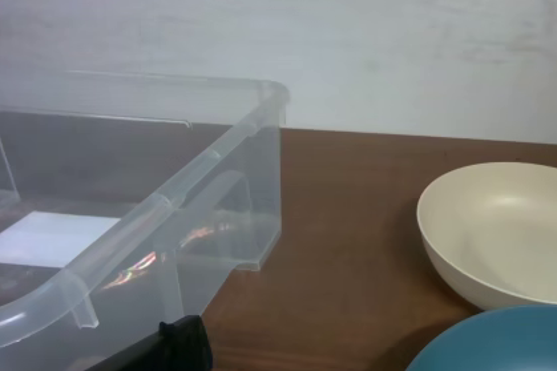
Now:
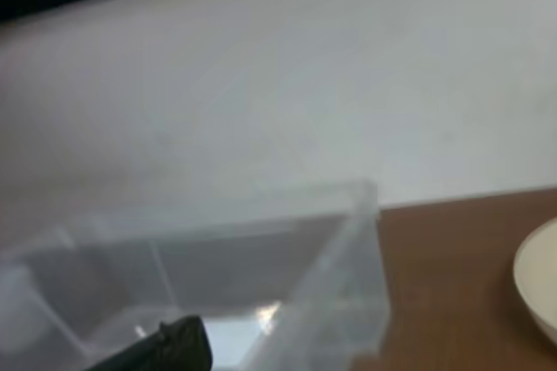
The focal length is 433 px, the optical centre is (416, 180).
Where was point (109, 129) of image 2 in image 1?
out of view
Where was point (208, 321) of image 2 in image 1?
[56, 214]
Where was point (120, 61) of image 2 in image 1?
out of view
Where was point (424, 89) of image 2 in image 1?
[356, 7]
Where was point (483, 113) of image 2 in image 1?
[413, 48]
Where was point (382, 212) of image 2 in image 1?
[287, 129]
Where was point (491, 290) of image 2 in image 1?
[389, 224]
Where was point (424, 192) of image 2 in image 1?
[336, 119]
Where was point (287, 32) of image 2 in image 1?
out of view
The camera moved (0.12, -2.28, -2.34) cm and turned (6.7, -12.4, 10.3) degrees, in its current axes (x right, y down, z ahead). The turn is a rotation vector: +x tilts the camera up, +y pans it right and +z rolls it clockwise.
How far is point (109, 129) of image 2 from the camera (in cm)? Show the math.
In image 1: out of view, so can't triangulate
Depth by eye ≈ 72.7 cm
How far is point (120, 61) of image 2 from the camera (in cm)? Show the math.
In image 1: out of view, so can't triangulate
Depth by eye ≈ 67.3 cm
